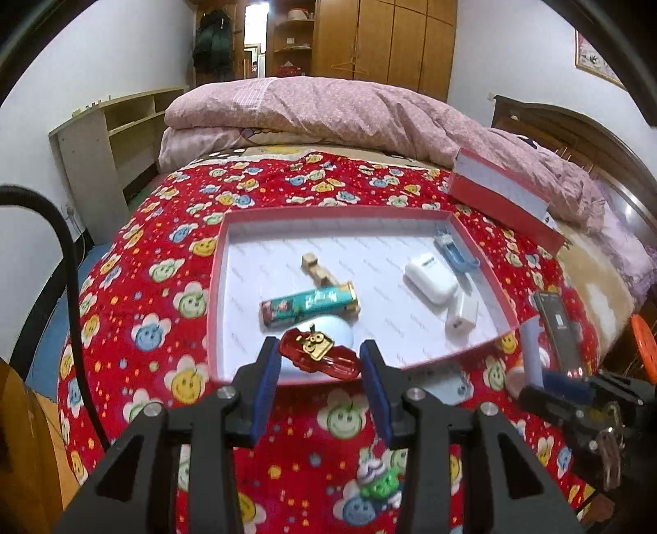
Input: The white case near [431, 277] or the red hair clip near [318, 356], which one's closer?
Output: the red hair clip
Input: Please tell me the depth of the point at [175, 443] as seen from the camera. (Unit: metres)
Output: about 0.063 metres
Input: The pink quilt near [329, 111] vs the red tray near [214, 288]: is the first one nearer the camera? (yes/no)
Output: no
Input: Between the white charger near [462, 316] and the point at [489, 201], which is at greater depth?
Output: the point at [489, 201]
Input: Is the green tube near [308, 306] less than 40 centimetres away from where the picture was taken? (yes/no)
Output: yes
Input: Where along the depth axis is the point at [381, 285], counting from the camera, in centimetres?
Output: about 24.3 centimetres
